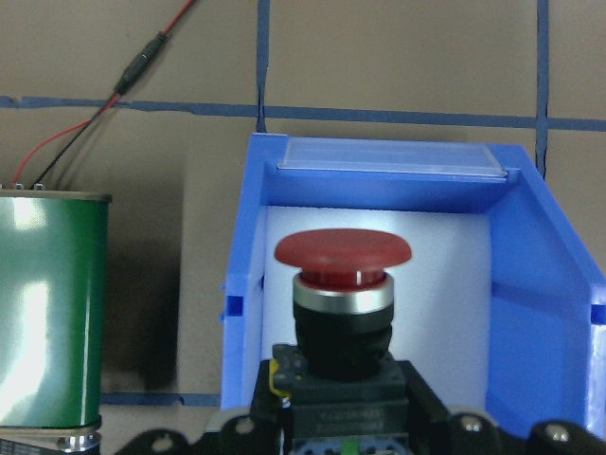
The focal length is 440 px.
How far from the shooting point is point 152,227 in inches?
14.25

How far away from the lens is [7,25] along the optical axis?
0.36 metres

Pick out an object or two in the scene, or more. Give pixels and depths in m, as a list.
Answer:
- red-capped button [344, 252]: 0.136 m

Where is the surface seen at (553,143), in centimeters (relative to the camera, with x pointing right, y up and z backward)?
(21.1, 7.1, -37.3)

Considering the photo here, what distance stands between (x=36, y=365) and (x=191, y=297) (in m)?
0.12

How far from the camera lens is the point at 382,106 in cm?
36.9

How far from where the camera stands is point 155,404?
1.182ft

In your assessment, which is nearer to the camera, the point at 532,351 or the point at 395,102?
the point at 532,351

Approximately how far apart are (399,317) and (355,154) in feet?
0.42

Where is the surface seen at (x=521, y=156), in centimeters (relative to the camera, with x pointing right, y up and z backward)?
(15.4, 5.0, -31.3)

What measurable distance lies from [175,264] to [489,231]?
251 mm

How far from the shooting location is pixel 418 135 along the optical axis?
0.37 meters

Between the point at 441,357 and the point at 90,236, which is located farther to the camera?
the point at 441,357

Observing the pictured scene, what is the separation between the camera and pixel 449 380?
1.108ft

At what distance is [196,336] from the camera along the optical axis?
362 mm

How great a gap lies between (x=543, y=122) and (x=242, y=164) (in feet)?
0.84

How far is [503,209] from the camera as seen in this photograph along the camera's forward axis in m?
0.32

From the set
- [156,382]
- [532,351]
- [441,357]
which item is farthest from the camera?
[156,382]
